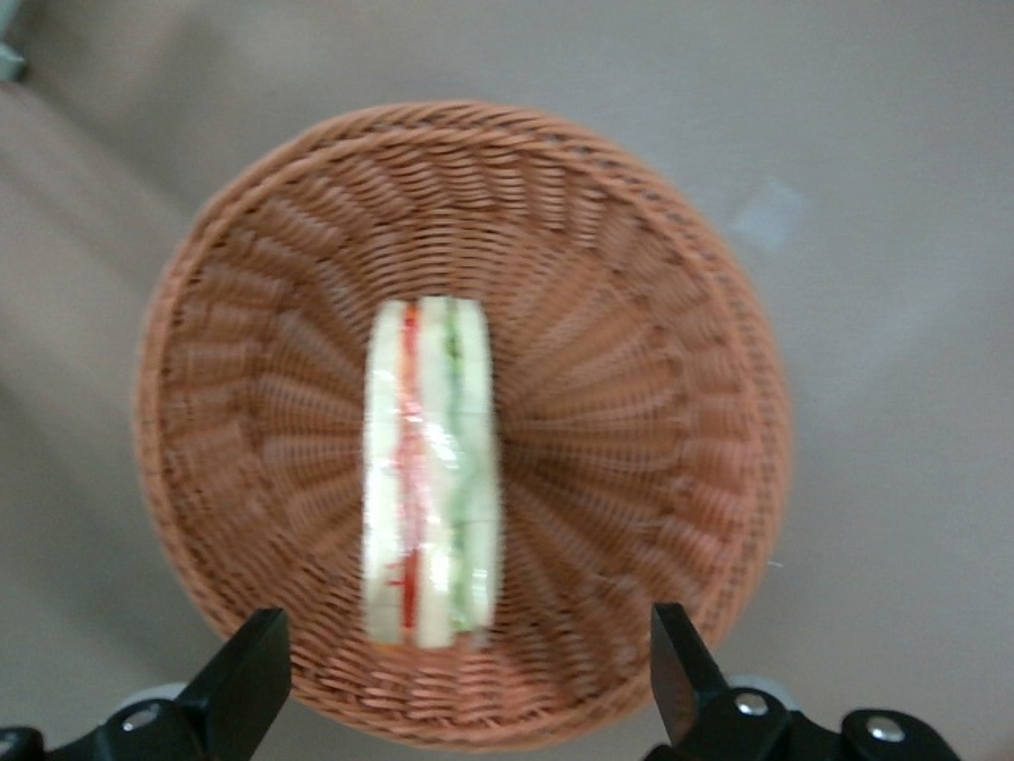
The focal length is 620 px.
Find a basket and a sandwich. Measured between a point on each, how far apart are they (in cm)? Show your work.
Basket: pixel (632, 478), depth ~ 30.0 cm
Sandwich: pixel (428, 468), depth ~ 22.9 cm
Offset across the image ~ 9.1 cm
Depth offset = 30.0 - 22.9 = 7.1 cm
Distance = sqrt(offset across the image**2 + depth offset**2) = sqrt(9.1**2 + 7.1**2) = 11.5 cm
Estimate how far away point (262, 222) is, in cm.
26.3
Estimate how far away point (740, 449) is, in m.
0.252
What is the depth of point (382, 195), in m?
0.270
